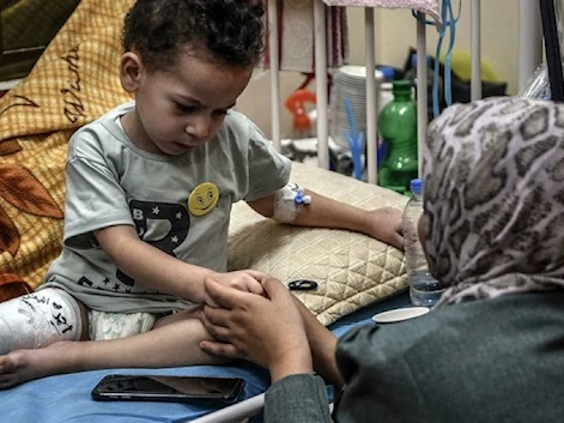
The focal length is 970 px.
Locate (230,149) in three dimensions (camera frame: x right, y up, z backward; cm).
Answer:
(-8, 10, -153)

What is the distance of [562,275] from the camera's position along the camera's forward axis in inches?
34.0

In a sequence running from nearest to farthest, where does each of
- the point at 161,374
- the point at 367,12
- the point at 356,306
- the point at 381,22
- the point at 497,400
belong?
the point at 497,400
the point at 161,374
the point at 356,306
the point at 367,12
the point at 381,22

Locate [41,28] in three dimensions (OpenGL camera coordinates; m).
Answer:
(-0.50, 0.38, -2.04)

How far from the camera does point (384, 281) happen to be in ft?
5.41

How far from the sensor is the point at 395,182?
7.26 feet

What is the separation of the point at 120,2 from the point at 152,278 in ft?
2.69

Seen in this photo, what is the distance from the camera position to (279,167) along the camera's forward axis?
63.0 inches

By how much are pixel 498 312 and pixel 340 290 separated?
2.43 ft

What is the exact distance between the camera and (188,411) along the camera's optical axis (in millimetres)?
1231

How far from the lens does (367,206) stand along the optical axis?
70.7 inches

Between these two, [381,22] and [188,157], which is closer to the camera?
[188,157]

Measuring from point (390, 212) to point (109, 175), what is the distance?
1.83 feet

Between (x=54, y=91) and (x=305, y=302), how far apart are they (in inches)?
26.4

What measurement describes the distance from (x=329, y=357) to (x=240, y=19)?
1.59ft

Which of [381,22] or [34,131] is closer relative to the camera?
[34,131]

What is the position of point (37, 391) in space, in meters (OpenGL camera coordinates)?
(-0.33, -0.24, -1.32)

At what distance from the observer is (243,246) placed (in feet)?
5.67

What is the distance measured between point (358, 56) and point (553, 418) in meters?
2.05

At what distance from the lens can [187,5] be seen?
4.42 feet

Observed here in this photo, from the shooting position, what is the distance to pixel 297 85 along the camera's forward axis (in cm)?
283

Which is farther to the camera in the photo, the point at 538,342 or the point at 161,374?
the point at 161,374

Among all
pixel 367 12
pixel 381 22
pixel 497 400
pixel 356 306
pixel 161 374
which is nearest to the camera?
pixel 497 400
